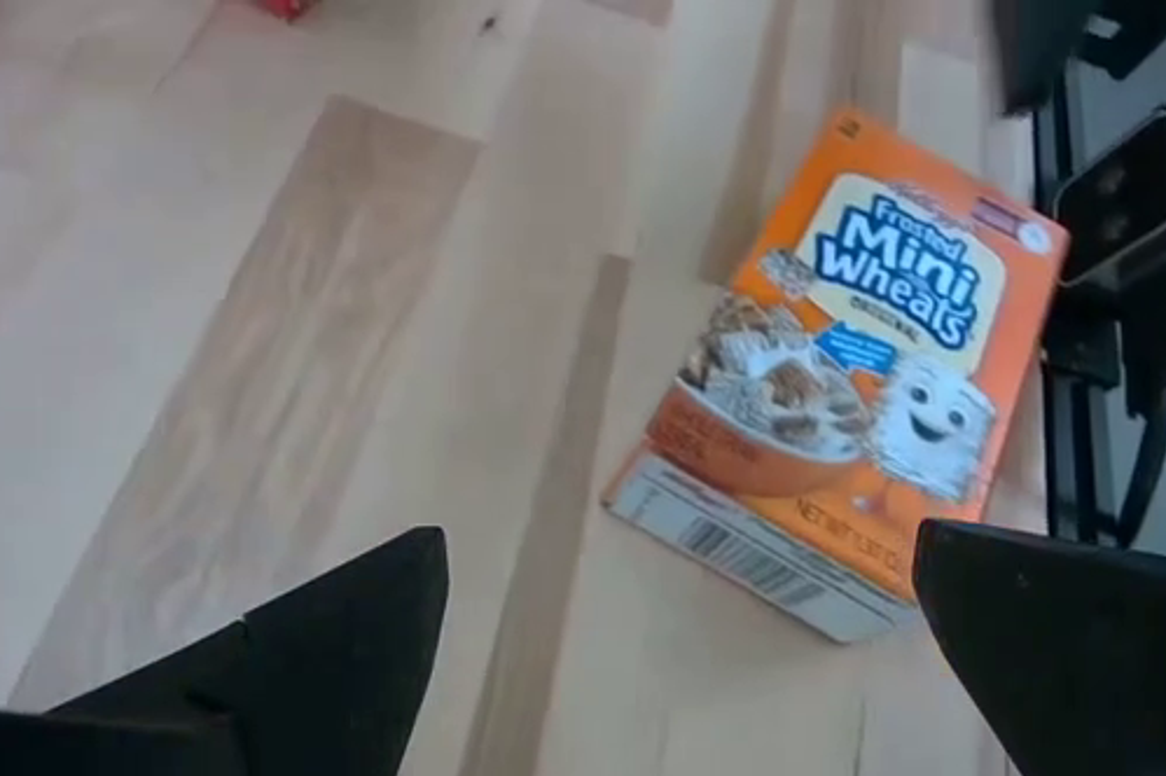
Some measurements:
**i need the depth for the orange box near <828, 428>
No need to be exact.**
16 centimeters

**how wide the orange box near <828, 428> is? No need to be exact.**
7 centimeters

